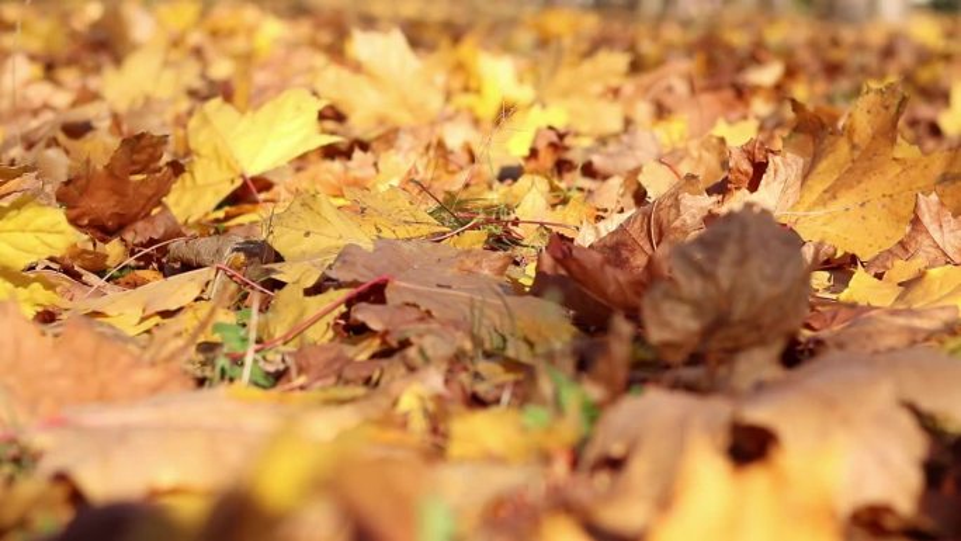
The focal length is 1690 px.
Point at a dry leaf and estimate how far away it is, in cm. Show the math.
Location: (729, 292)
Edges: (655, 344), (800, 243)
Span in the image = √((800 - 655)² + (344 - 243)²) = 177 px
Real span ≈ 6.8 cm
Depth = focal length · real span / span in the image = 1690 · 6.8 / 177 = 64.9 cm
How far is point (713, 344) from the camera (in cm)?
65.5
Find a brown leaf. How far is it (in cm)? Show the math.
Location: (460, 292)
Edges: (344, 248), (572, 335)
Span in the image = √((572 - 344)² + (335 - 248)²) = 244 px
Real span ≈ 10.9 cm
Depth = focal length · real span / span in the image = 1690 · 10.9 / 244 = 75.5 cm
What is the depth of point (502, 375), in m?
0.70
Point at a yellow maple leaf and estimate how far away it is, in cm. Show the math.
Location: (243, 148)
Edges: (165, 200), (322, 100)
Span in the image = √((322 - 165)² + (200 - 100)²) = 186 px
Real span ≈ 11.2 cm
Depth = focal length · real span / span in the image = 1690 · 11.2 / 186 = 101.8 cm
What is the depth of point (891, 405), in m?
0.60
